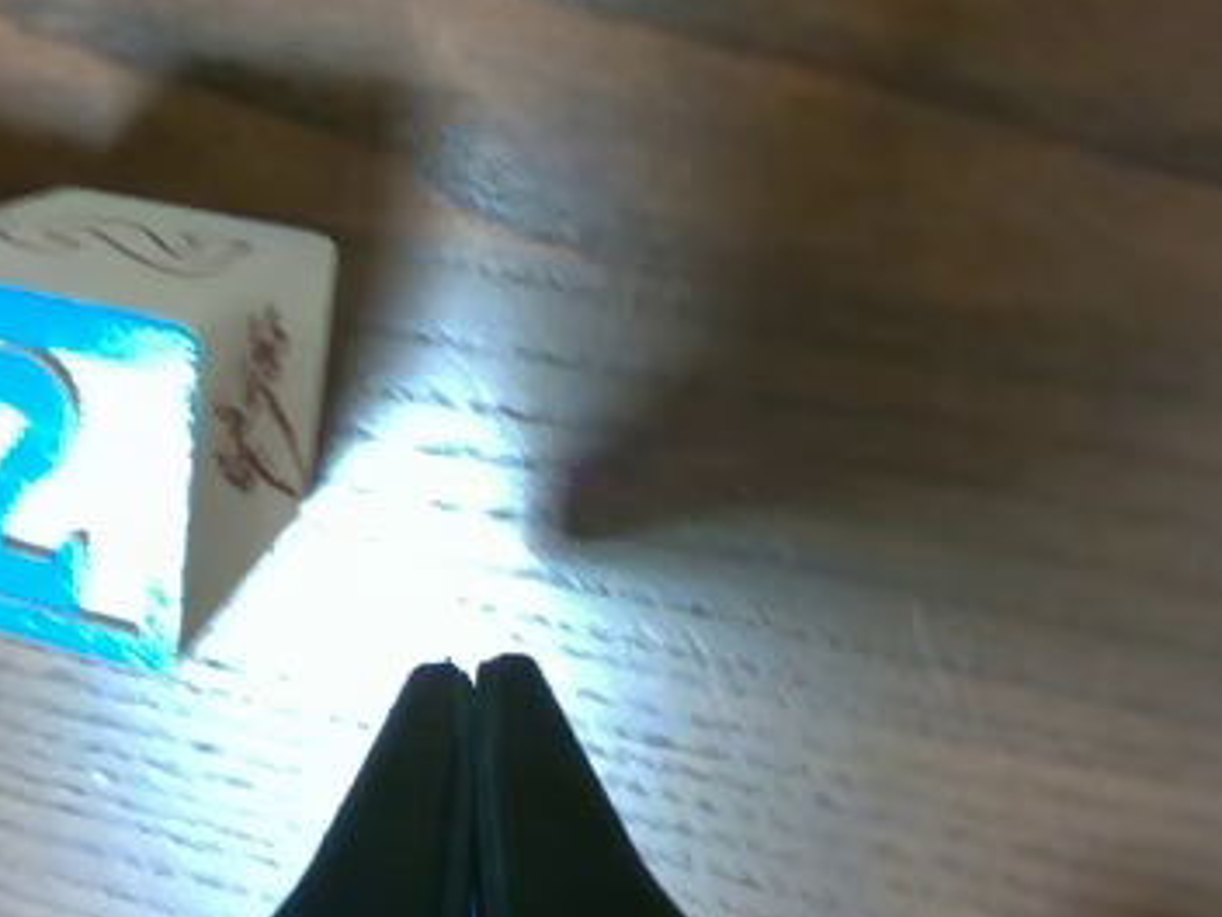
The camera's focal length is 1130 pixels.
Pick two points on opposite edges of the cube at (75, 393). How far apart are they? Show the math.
True span ≈ 3.9 cm
Edge pixels: (44, 642), (100, 197)
Apparent span = √((100 − 44)² + (642 − 197)²) = 449 px
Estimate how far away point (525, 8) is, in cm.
9.7
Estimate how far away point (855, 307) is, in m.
0.098
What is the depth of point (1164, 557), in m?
0.098
